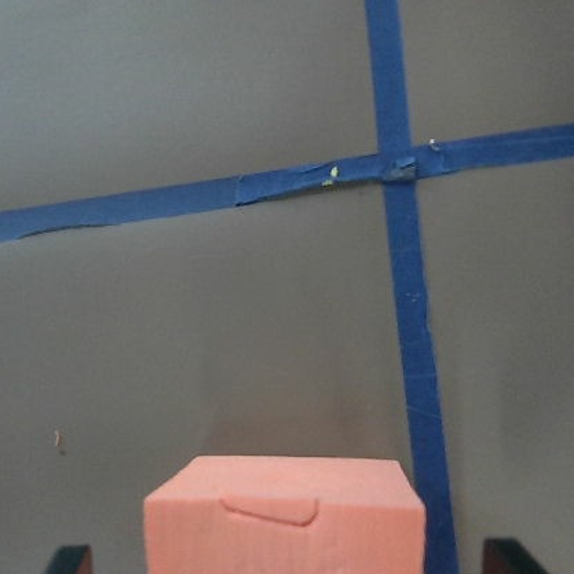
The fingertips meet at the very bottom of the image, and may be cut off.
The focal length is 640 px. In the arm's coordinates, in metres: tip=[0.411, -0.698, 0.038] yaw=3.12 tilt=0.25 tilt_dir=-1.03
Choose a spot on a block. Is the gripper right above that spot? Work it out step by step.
Block: pixel (285, 567)
Spot straight below the gripper: (283, 557)
Offset right in the image ≈ 0.003 m
Offset up in the image ≈ 0.004 m
Image right, in the arm's axes = (cos(yaw), sin(yaw)) = (cos(3.12), sin(3.12)) = (-1.000, 0.022)
Image up, in the arm's axes = (-sin(yaw), cos(yaw)) = (-0.022, -1.000)
Move = offset right × image right + offset up × image up = 0.003 × (-1.000, 0.022) + 0.004 × (-0.022, -1.000) = (-0.003, -0.004) m
Target = tip + move = (0.411, -0.698) + (-0.003, -0.004) = (0.408, -0.702) m
Length of the move = √((-0.003)² + (-0.004)²) = 0.005 m
Lined up (within 0.02 m)? 0.005 < 0.02, so yes
